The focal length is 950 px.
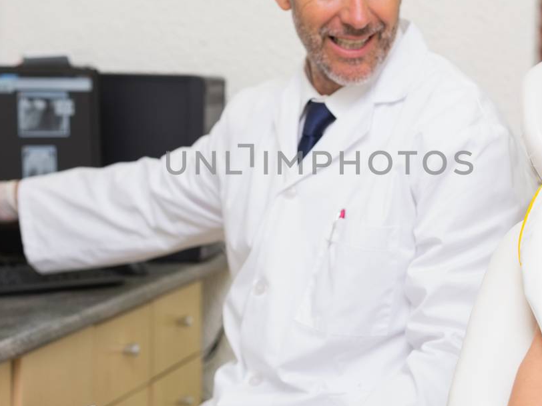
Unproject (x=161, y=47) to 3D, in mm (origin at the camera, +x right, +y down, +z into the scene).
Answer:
(-283, -402, 2452)

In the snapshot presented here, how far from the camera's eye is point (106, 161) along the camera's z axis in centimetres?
231

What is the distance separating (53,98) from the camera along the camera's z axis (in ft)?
7.02

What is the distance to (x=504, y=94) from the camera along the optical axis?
2249 mm

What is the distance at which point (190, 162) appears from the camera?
6.25ft

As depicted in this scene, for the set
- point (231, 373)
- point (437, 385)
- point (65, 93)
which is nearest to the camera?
point (437, 385)

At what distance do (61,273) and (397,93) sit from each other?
33.4 inches

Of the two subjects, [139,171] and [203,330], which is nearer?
[139,171]

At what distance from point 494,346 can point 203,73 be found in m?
1.51

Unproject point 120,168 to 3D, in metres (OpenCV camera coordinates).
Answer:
(-0.31, -0.07, 1.96)

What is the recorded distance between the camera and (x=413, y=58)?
1.67 metres

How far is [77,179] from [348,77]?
643 millimetres

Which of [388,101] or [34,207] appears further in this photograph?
[34,207]

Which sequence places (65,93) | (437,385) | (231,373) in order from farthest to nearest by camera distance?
(65,93) → (231,373) → (437,385)

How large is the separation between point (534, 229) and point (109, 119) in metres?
1.44

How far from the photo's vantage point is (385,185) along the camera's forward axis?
1572 mm

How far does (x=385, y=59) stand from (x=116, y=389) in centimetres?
90

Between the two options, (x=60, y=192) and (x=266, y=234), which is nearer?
(x=266, y=234)

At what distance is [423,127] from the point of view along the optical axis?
1572mm

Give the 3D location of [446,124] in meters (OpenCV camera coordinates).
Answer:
(0.29, -0.13, 1.56)

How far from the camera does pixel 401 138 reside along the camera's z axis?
1.59 metres

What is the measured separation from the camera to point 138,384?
6.97ft

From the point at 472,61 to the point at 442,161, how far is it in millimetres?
812
